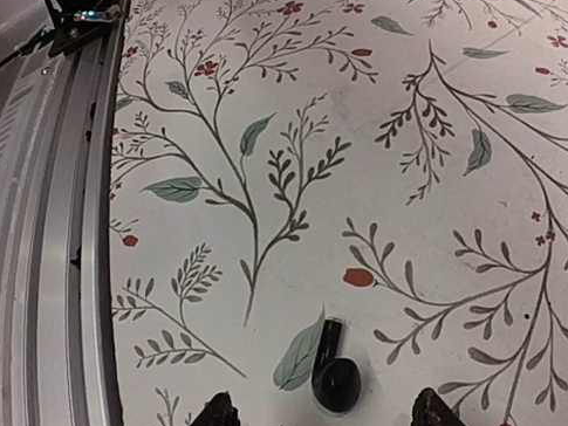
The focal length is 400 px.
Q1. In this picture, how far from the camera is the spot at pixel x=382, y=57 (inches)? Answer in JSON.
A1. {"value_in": 7.9}

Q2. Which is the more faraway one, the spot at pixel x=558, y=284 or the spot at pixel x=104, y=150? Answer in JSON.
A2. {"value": "spot at pixel x=104, y=150"}

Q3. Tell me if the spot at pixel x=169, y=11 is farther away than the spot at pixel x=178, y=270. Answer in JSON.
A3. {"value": true}

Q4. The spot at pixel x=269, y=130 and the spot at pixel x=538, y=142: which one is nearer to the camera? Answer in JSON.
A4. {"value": "spot at pixel x=538, y=142"}

